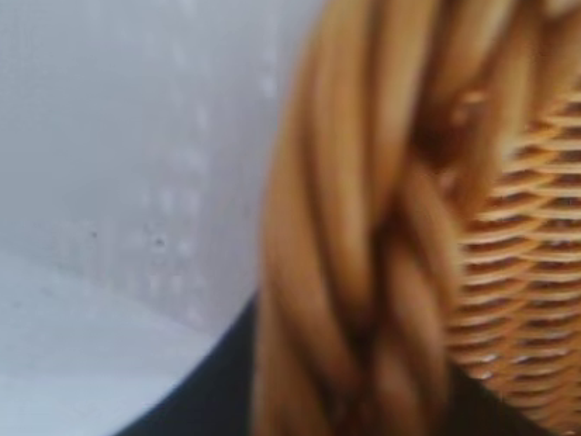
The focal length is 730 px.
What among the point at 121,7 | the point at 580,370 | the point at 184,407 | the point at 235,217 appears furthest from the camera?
the point at 580,370

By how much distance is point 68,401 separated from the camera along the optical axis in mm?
173

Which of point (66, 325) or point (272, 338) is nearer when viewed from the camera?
point (272, 338)

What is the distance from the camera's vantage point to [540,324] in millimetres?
172

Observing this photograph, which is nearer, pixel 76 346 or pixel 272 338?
pixel 272 338

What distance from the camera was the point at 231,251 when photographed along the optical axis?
16.3cm

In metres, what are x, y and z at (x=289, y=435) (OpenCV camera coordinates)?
(0.000, 0.024, 0.082)

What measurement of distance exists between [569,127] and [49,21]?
0.101 metres

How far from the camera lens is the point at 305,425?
3.21 inches

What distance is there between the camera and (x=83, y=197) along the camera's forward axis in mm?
148

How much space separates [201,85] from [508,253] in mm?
75

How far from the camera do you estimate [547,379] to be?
0.182 m

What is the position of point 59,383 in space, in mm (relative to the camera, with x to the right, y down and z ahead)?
(-52, 37, 170)

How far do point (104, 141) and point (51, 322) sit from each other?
0.145 ft

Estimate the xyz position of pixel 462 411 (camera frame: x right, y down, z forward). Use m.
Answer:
(0.018, 0.020, 0.077)

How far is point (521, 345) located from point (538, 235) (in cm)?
3.1

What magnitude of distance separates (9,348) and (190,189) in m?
0.053

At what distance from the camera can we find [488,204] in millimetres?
149

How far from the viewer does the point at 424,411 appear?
0.257ft

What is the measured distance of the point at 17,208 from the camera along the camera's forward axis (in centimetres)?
14.6

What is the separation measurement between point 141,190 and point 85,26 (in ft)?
0.115

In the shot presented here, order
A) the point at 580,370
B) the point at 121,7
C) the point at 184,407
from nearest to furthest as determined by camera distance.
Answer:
the point at 184,407
the point at 121,7
the point at 580,370
